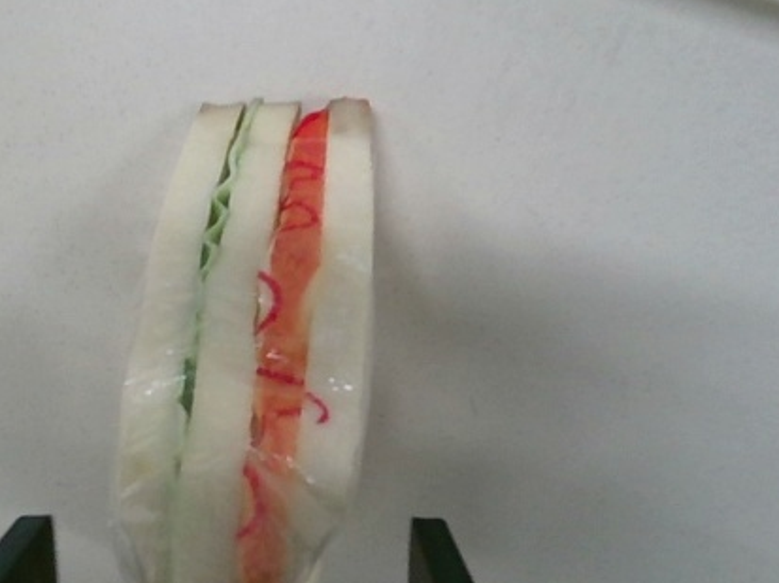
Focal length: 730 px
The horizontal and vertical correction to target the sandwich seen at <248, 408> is 0.3 cm right and 3.3 cm up.
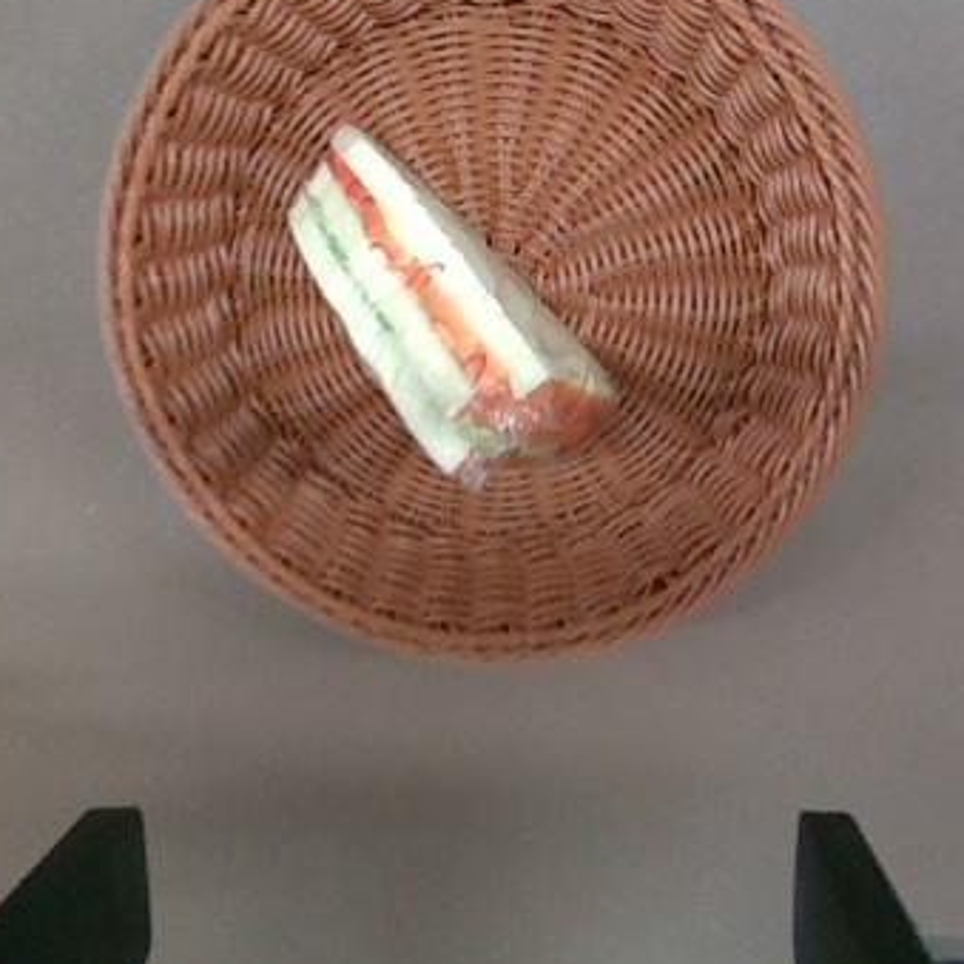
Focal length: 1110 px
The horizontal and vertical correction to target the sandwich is 2.3 cm left and 6.9 cm up.
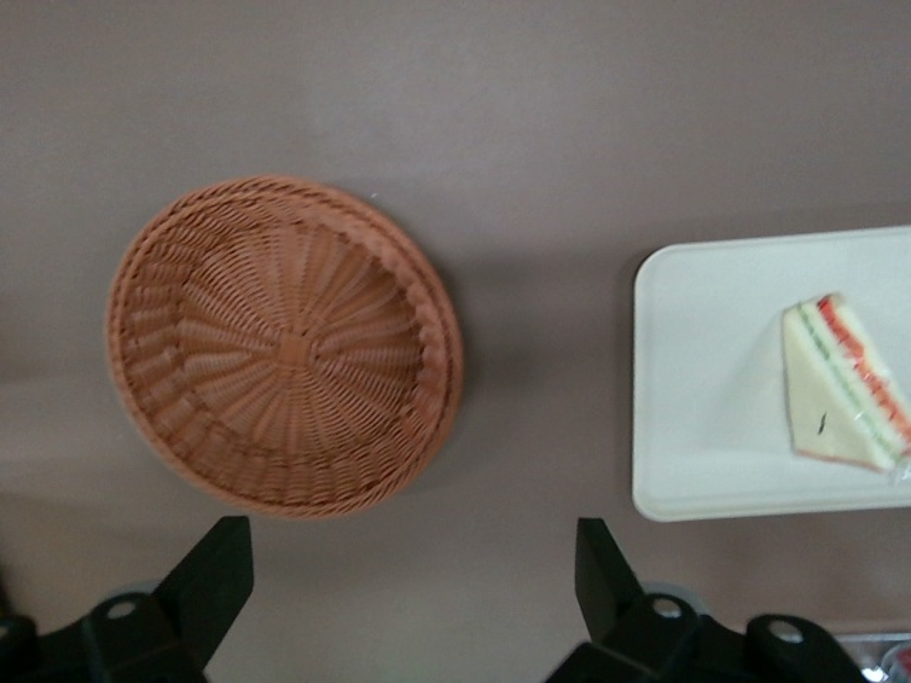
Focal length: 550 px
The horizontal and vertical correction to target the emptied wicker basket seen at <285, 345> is 13.9 cm left and 0.2 cm up.
